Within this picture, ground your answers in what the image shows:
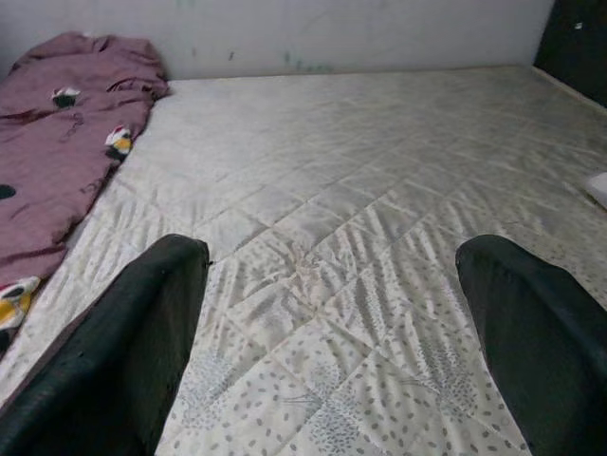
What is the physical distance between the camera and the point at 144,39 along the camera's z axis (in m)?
1.188

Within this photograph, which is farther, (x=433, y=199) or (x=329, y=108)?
(x=329, y=108)

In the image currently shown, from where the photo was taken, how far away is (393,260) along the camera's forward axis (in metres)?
0.617

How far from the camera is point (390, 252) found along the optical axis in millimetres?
632

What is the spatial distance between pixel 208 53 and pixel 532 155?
980 millimetres

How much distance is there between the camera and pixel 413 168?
2.715 ft

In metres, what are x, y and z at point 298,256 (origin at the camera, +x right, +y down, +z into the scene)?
(-0.008, 0.052, 0.629)

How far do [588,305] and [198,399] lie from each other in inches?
18.20

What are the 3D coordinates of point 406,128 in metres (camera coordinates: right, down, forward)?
(0.257, -0.239, 0.967)

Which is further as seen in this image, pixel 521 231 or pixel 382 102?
pixel 382 102

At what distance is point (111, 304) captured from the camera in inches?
2.58

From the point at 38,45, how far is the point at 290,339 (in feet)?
3.987

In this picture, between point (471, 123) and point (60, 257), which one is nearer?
point (60, 257)

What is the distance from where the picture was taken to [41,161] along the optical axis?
836 mm

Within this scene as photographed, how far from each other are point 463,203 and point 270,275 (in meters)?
0.392

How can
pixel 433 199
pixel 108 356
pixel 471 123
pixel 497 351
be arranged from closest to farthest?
pixel 108 356
pixel 497 351
pixel 433 199
pixel 471 123

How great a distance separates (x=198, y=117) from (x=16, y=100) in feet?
1.516

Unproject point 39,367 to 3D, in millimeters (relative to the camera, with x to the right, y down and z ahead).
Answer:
(-40, 21, 59)

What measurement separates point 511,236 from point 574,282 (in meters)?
0.660

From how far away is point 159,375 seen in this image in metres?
0.074

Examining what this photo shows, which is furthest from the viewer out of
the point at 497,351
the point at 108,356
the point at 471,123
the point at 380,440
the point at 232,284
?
the point at 471,123

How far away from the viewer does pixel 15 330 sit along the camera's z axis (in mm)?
529

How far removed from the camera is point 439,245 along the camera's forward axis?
64.2 centimetres
